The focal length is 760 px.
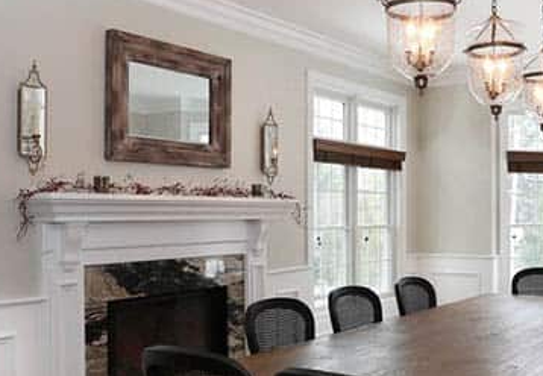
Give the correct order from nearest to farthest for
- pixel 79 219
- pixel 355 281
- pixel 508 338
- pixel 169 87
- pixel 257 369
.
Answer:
1. pixel 257 369
2. pixel 508 338
3. pixel 79 219
4. pixel 169 87
5. pixel 355 281

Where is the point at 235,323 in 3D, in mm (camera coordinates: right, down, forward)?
(-235, 919, 5151)

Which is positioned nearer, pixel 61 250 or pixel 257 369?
pixel 257 369

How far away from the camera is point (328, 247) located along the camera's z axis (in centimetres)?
639

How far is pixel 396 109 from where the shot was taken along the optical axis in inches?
288

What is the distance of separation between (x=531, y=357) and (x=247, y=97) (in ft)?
10.4

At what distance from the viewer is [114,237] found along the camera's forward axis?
4451 mm

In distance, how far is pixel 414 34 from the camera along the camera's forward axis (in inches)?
120

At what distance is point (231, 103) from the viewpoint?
539 centimetres

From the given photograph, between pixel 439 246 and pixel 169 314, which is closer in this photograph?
pixel 169 314

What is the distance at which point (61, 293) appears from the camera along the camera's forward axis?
4193 mm

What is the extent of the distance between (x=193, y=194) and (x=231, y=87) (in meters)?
0.89

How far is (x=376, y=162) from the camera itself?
6.79 m

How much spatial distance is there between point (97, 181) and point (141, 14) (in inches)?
43.2

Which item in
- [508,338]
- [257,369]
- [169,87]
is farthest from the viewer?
[169,87]

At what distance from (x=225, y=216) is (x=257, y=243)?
1.32 feet

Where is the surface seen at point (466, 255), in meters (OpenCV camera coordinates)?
(1.90, 0.65, 7.19)

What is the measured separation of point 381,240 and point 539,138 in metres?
1.91

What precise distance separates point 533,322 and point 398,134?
12.1 ft

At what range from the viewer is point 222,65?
5.30 metres

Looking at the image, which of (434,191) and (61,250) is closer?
(61,250)

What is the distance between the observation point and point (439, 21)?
3044 millimetres

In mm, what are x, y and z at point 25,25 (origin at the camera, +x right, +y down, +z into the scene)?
(-1209, -799, 4237)
